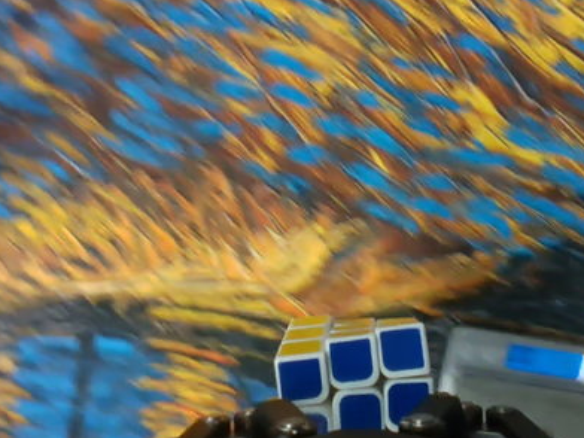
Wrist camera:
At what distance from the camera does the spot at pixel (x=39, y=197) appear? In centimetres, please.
about 37.1 cm
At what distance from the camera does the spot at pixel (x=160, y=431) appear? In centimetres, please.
about 37.4 cm
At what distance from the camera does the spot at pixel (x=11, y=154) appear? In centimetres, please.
about 37.0 cm
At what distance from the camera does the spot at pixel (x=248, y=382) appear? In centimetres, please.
about 35.9 cm
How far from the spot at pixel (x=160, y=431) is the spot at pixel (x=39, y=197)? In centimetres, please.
about 13.9 cm
